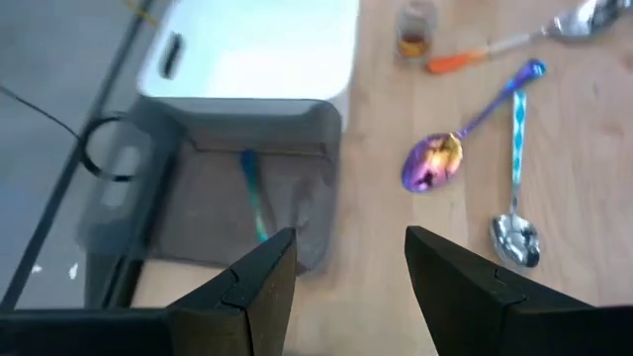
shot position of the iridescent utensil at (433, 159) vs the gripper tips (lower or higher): higher
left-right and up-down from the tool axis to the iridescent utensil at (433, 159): right 3.8 inches, then down 1.1 inches
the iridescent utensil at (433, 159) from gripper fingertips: 8.4 inches
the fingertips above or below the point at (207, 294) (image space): above
